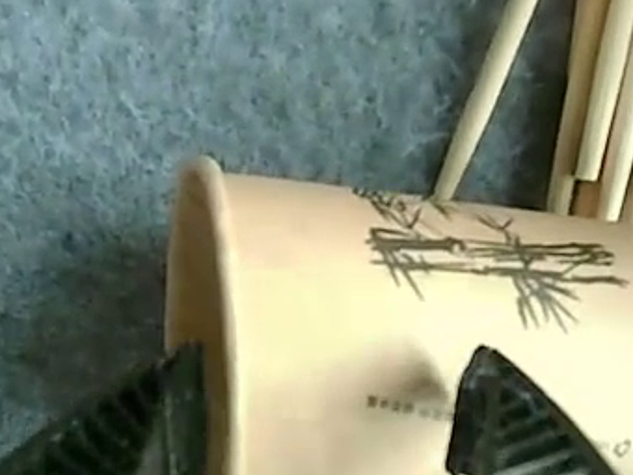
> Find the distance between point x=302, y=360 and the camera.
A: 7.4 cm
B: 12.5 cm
B
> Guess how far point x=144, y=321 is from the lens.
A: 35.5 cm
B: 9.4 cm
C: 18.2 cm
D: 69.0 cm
C
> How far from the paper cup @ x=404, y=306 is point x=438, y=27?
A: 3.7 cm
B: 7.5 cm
B
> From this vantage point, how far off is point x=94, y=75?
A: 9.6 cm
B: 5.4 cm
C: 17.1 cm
C
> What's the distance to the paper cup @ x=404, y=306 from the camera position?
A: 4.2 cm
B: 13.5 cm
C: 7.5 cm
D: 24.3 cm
B
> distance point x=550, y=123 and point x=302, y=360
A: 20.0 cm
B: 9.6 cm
B
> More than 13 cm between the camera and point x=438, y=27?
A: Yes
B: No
A
